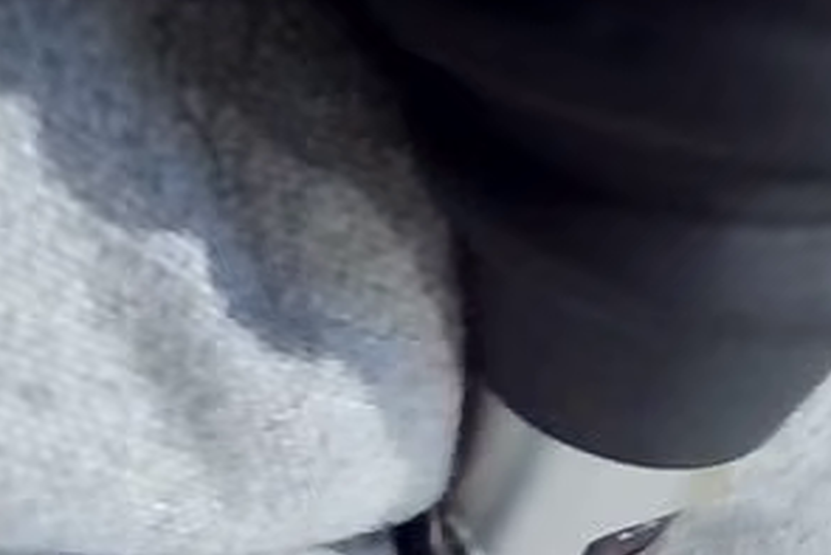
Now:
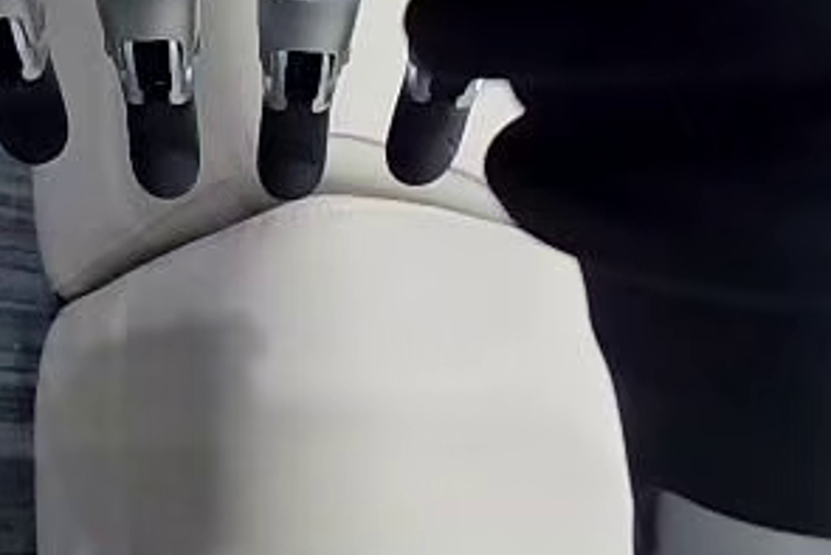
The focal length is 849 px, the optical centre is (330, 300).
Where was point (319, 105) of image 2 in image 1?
moved
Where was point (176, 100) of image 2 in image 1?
moved
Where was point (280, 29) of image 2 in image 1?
moved
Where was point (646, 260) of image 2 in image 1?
on the gripper
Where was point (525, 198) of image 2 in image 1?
on the gripper
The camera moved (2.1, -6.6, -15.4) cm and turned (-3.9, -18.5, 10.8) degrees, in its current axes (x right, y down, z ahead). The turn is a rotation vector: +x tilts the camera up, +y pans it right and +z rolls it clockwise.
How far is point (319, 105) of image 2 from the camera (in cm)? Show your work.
In image 1: it moved, so can't triangulate
Depth ≈ 17.0 cm
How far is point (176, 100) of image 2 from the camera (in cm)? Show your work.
In image 1: it moved, so can't triangulate
Depth ≈ 17.0 cm
